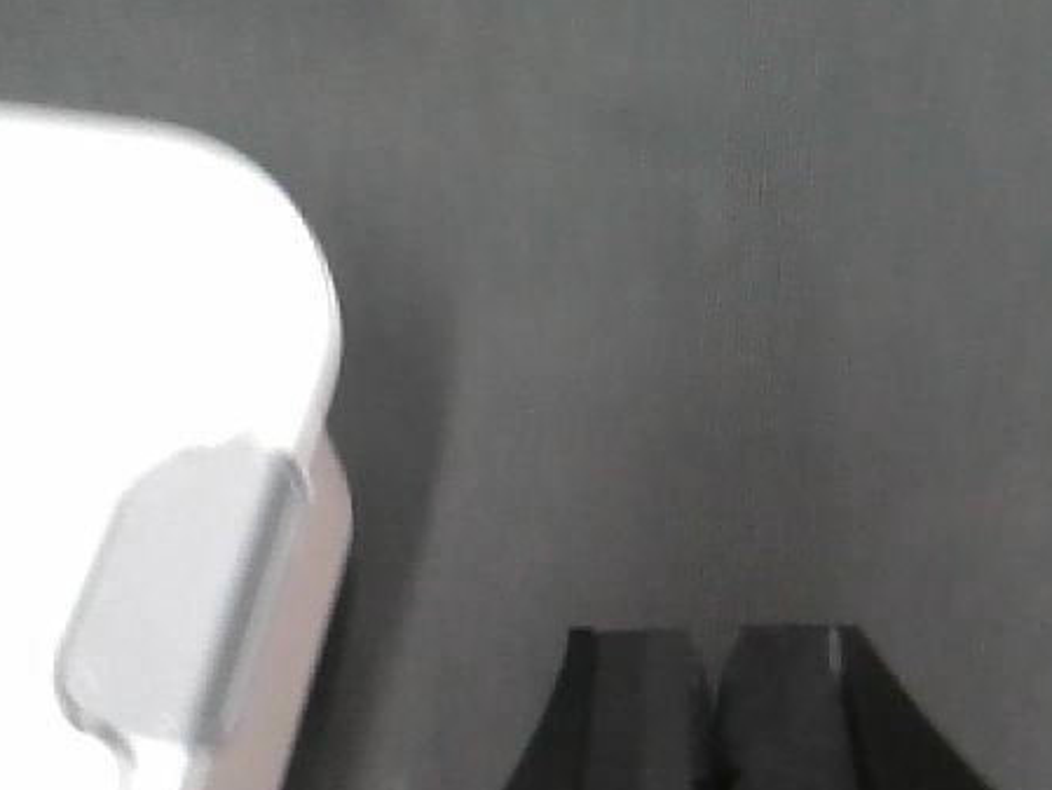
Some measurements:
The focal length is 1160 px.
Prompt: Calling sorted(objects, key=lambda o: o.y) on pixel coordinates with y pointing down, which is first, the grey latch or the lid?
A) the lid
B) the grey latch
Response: A) the lid

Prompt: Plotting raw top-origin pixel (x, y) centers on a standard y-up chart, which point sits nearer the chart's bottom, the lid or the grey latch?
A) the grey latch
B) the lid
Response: B) the lid

